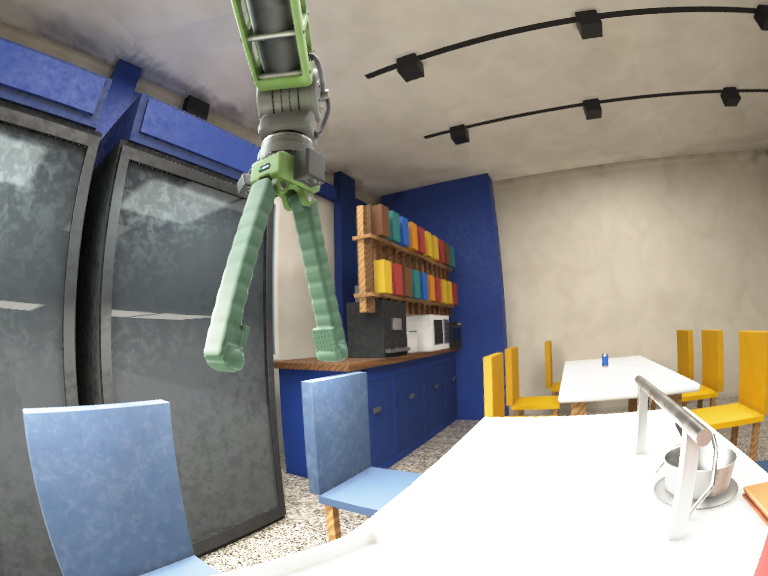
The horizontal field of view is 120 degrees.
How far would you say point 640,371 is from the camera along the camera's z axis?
89.68 inches

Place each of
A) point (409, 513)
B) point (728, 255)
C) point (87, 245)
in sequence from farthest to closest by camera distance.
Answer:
point (728, 255), point (87, 245), point (409, 513)

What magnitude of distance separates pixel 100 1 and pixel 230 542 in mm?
3379

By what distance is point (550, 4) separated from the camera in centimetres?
177.0

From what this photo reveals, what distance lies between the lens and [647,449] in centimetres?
85.2

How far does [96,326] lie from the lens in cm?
118.5

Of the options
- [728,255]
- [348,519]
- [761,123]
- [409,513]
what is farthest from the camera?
[728,255]

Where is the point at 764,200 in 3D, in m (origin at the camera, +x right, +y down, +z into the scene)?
(5.078, -1.168, 2.910)

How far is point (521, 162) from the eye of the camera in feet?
14.043

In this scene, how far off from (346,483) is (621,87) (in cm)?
376.4

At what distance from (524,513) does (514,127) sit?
370.7 centimetres

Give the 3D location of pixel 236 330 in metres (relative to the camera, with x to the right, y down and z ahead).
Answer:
(-0.131, 0.038, 0.307)

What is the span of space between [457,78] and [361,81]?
31.72 inches

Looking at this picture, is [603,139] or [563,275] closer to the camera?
[603,139]

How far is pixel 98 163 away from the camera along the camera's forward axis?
1.574 metres

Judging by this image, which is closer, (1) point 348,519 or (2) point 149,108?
(2) point 149,108

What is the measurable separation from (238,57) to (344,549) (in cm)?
298.4

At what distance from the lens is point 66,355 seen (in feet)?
3.362

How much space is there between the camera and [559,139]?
11.921 feet

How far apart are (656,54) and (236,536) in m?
4.480

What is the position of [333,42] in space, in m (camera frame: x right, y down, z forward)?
(-0.366, -1.778, 2.238)

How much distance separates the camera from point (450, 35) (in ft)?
7.180

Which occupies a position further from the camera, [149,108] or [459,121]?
[459,121]
